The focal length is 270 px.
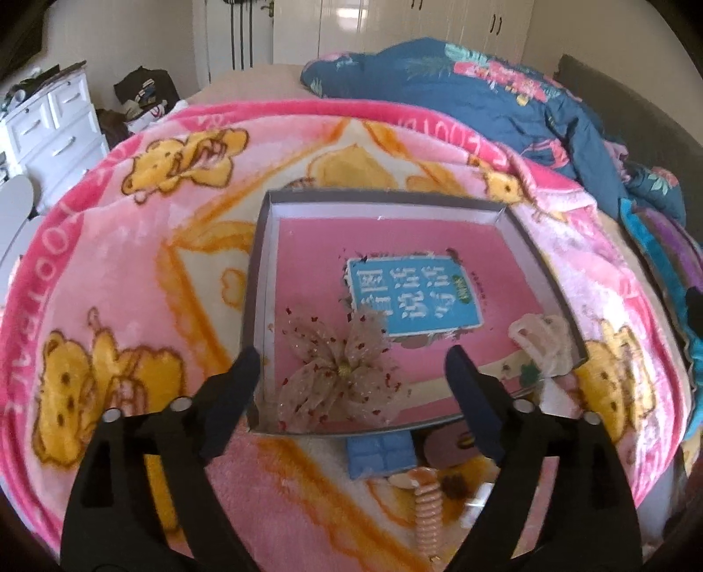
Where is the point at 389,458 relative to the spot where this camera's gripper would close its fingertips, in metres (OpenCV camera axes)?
(0.025, 0.078, 0.013)

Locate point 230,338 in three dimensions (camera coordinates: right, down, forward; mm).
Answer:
(-99, 48, 203)

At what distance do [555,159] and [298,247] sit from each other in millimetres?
650

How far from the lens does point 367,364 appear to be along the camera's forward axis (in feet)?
0.574

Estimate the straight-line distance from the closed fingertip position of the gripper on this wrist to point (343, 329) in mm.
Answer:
86

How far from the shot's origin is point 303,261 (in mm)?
258

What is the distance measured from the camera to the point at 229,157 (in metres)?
0.363

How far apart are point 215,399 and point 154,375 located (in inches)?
6.31

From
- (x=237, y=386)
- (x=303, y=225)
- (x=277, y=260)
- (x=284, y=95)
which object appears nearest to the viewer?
(x=237, y=386)

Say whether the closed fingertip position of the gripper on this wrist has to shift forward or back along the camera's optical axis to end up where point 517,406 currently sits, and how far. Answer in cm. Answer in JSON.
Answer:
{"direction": "back", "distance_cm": 6.3}

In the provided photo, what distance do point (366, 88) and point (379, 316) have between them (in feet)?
1.759

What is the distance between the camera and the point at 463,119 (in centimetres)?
41.4

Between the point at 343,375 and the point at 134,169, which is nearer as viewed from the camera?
the point at 343,375

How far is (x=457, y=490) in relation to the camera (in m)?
0.142

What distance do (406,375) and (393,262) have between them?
115mm

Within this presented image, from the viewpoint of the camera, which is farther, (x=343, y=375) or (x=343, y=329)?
(x=343, y=329)

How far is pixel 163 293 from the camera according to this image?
21.2 centimetres

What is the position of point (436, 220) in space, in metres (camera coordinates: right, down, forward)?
(0.106, -0.074, 0.319)

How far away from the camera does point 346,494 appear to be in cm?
14.0

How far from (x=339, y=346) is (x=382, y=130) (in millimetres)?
384

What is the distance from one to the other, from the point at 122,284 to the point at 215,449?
0.252 meters

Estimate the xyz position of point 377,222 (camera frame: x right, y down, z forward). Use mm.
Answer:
(30, -65, 302)

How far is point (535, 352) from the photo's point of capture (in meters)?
0.187

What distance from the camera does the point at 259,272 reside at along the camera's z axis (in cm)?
21.9

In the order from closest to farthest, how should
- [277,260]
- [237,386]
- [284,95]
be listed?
[237,386] < [277,260] < [284,95]

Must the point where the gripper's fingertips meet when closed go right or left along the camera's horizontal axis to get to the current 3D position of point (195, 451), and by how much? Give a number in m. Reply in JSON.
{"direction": "left", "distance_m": 0.041}
